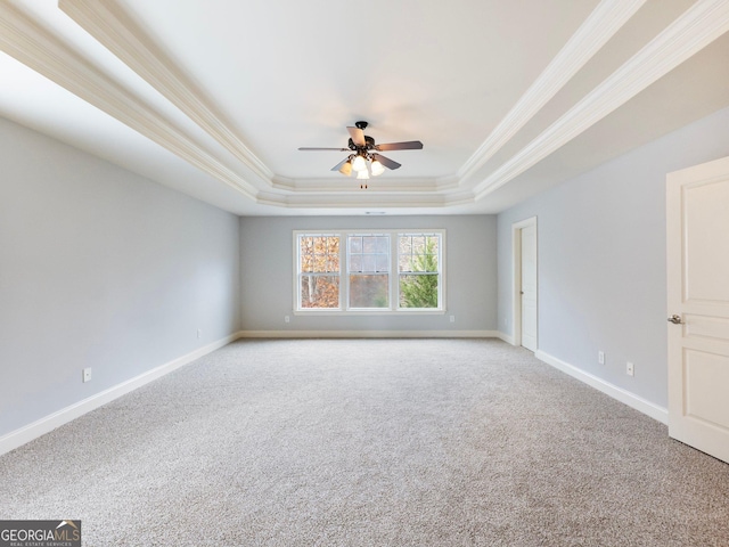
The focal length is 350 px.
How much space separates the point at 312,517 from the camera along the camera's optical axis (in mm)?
1753

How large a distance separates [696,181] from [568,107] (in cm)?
101

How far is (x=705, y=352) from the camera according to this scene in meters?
2.37

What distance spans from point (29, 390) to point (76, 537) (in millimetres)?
1591

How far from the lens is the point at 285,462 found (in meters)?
2.28

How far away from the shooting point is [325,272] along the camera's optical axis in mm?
6836

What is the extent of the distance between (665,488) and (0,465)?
402cm

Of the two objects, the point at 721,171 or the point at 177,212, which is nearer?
the point at 721,171

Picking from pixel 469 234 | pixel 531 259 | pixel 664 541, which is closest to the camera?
pixel 664 541

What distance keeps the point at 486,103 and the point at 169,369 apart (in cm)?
462

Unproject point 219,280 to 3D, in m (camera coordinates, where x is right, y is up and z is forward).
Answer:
(-2.42, -0.12, 5.86)

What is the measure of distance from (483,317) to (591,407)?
11.5 ft

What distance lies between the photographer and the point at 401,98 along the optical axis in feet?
9.66

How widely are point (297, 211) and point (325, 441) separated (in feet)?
14.2

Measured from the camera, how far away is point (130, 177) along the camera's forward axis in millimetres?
3750

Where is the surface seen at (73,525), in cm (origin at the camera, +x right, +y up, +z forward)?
(-140, -122, 170)

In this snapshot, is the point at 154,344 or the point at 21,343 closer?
the point at 21,343

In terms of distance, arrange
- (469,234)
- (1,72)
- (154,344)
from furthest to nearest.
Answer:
1. (469,234)
2. (154,344)
3. (1,72)

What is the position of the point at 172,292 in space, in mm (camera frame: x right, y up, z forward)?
(-2458, -241, 4504)

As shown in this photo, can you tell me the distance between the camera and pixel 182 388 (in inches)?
150

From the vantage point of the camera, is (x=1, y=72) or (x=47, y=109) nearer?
(x=1, y=72)

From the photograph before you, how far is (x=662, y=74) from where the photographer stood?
199 cm

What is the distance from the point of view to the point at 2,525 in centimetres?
170
